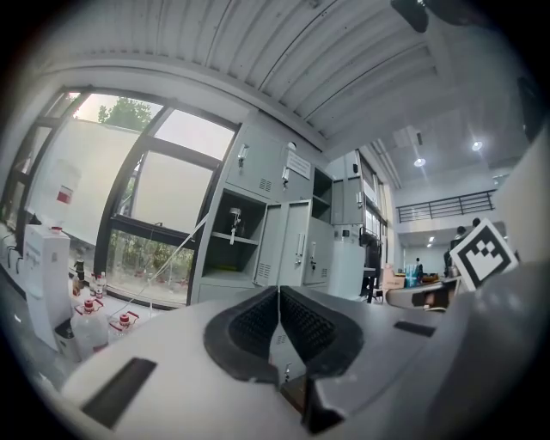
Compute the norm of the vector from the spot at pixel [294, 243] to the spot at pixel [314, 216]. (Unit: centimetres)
75.0 cm.
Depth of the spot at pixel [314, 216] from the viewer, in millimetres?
1232 mm.
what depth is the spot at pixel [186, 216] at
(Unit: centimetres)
113.5 cm.
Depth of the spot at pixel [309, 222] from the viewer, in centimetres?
53.6 cm.
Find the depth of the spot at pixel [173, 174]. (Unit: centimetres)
108.5 cm.
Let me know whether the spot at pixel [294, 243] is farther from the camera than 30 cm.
Yes.
